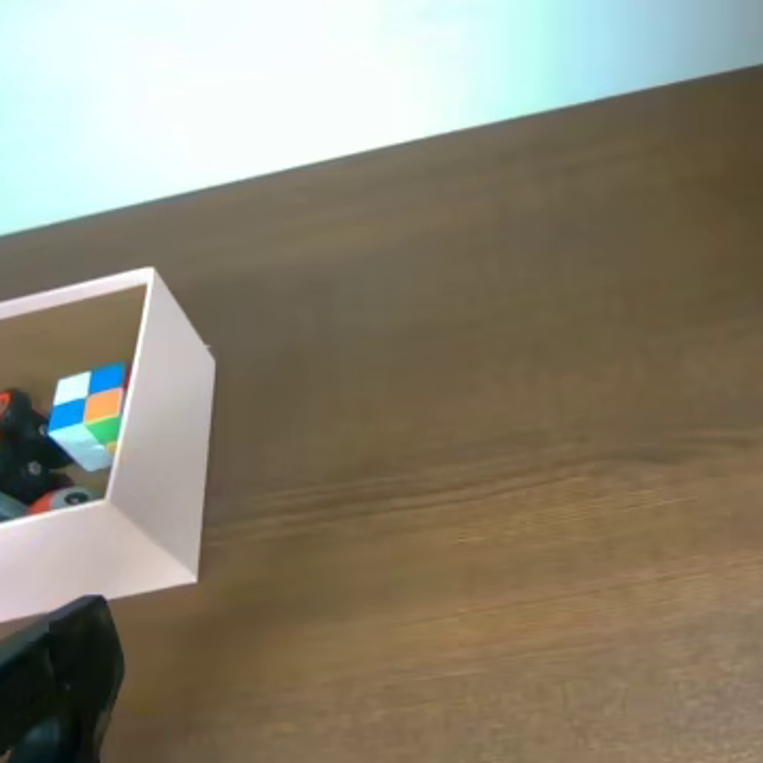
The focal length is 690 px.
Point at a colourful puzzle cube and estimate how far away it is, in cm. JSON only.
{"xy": [90, 393], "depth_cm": 47.5}
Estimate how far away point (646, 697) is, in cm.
34.8
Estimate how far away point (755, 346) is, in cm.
47.5
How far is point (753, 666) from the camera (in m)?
0.349
